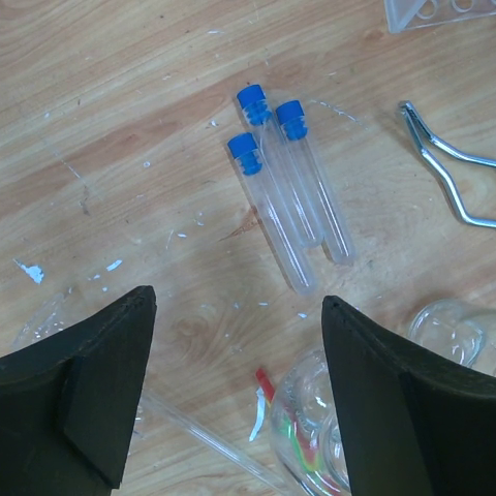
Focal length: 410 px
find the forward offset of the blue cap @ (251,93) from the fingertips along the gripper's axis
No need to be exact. 10 cm.
